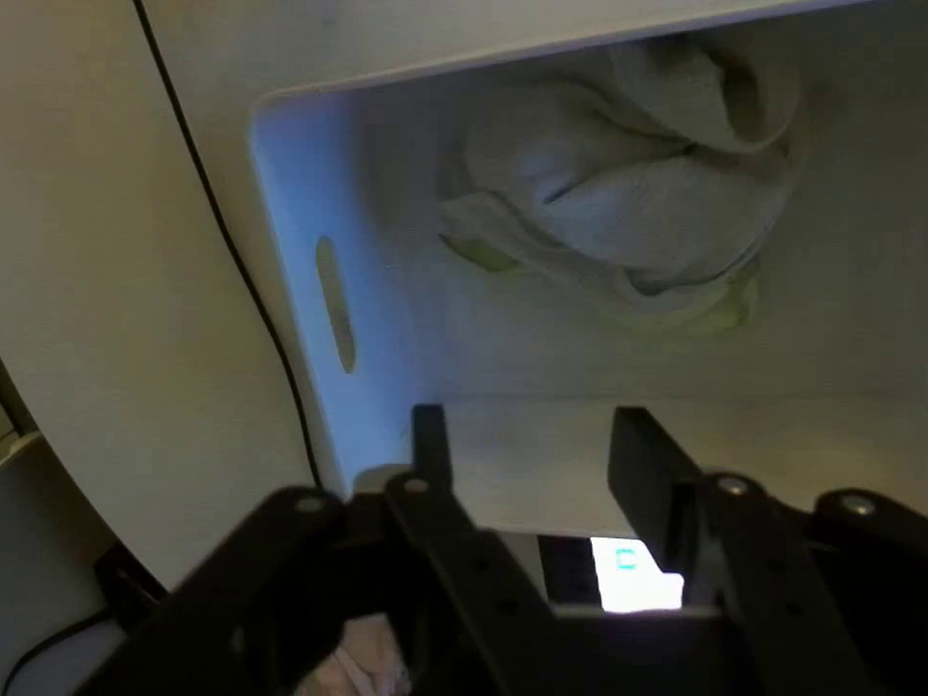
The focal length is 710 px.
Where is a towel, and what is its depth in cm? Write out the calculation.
Pixel: (628, 165)
Edges: (478, 114), (778, 215)
Size in pixels = √((778 - 478)² + (215 - 114)²) = 317 px
Physical size ≈ 19.3 cm
Distance = focal length × physical size / size in pixels = 710 × 19.3 / 317 = 43.2 cm
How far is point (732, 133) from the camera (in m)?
0.39
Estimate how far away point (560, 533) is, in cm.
45.0
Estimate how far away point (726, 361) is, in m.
0.53
